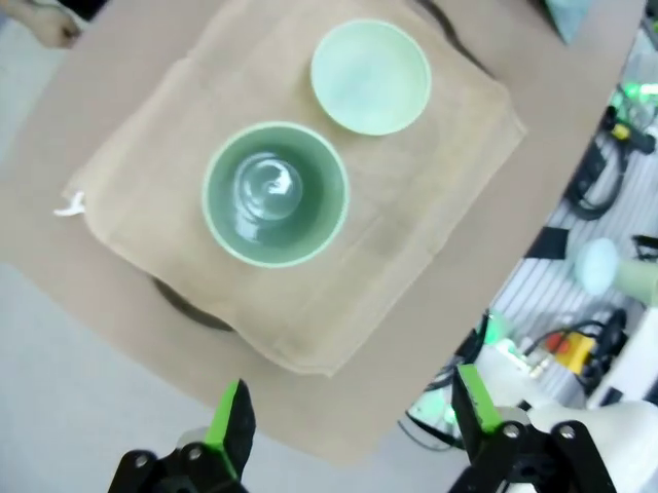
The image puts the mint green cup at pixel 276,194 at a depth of 36.9 cm.
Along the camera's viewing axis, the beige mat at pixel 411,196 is 38.5 cm out.
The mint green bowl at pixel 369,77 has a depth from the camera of 35.1 cm.
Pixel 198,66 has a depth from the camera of 32.3 cm.
